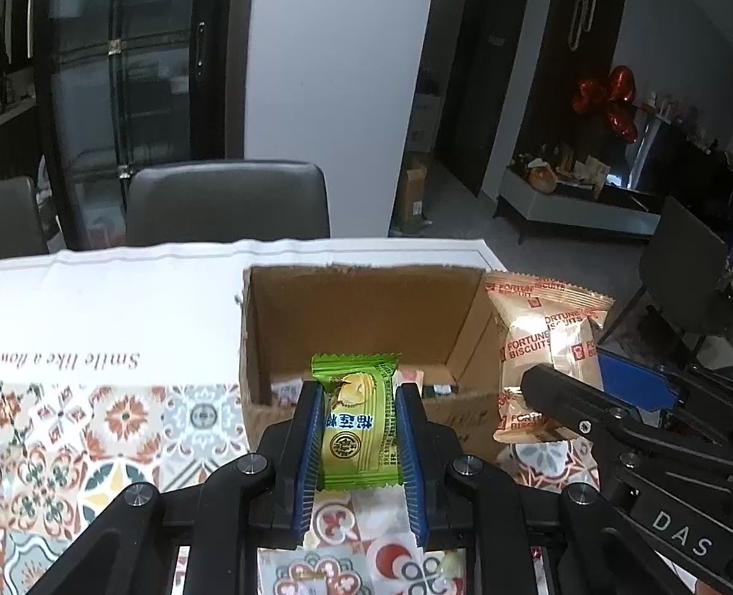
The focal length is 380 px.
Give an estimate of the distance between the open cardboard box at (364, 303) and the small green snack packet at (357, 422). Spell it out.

Twenty-five centimetres

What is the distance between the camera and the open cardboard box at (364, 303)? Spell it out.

Thirty-six centimetres

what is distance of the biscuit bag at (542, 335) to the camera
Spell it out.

Fifteen centimetres

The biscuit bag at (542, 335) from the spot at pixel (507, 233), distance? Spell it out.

Two hundred forty-four centimetres

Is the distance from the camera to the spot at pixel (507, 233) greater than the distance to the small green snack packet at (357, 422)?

Yes

